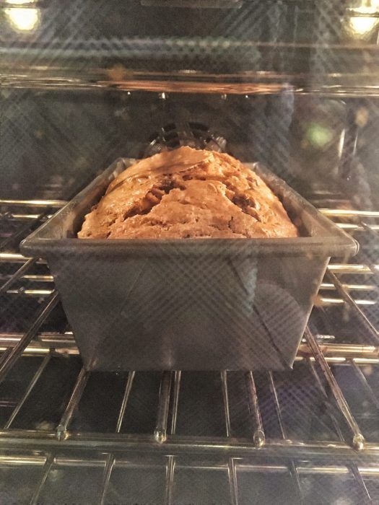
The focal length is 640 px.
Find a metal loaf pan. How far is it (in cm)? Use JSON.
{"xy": [186, 288], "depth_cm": 25.8}
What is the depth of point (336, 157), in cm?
37.1
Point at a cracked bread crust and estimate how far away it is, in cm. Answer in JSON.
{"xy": [188, 200], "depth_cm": 30.6}
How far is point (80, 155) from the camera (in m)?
0.37
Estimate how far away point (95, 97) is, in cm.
35.9
